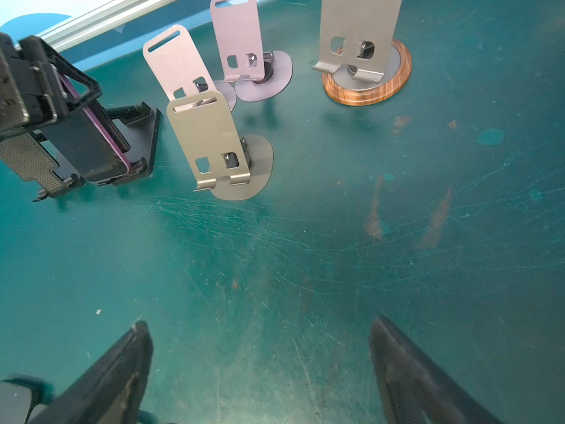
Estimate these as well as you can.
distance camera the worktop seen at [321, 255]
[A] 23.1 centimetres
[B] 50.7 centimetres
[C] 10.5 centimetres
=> A
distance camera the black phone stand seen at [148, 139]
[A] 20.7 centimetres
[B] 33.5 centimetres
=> B
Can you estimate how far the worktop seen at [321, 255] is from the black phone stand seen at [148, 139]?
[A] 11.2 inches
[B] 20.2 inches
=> A
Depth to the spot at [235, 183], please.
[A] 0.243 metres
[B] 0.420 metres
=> A
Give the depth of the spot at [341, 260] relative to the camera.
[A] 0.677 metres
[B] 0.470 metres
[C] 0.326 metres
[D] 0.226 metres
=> D
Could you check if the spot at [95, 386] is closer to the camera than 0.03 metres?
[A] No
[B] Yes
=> A
